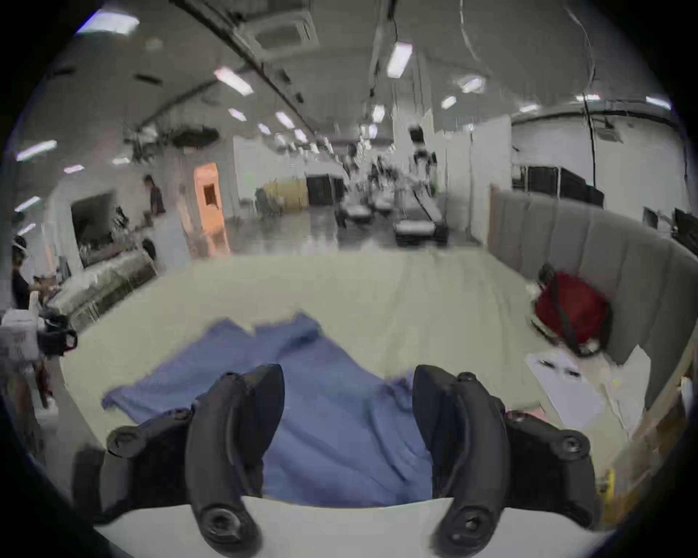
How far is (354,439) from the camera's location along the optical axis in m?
0.252

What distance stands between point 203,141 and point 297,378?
26.474 ft

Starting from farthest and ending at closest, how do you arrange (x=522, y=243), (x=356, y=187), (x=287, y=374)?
(x=356, y=187)
(x=522, y=243)
(x=287, y=374)

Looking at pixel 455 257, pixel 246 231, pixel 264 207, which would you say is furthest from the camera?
pixel 264 207

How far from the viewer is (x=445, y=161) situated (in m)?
3.409

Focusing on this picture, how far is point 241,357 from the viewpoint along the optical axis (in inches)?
15.90

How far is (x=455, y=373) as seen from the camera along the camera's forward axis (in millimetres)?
344

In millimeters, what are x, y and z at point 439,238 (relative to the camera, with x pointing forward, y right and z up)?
(2320, 1092, 493)

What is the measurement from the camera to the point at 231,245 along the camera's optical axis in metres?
3.668

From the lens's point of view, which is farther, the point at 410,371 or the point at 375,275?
the point at 375,275

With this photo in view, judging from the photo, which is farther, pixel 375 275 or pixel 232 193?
pixel 232 193

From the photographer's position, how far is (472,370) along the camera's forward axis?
342mm

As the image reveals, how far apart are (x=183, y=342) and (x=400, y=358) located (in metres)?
0.572

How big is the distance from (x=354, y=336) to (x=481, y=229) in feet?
9.783

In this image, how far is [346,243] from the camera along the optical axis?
3008mm

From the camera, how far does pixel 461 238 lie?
296.6cm

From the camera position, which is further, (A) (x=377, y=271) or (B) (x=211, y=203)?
(B) (x=211, y=203)

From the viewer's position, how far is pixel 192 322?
1.745 feet

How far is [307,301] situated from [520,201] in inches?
37.97

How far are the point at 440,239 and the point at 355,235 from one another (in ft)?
5.008

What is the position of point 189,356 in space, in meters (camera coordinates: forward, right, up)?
(0.390, -0.398, -0.191)

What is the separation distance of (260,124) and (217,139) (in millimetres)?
1639

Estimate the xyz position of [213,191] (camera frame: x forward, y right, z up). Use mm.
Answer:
(5924, -4854, 3147)
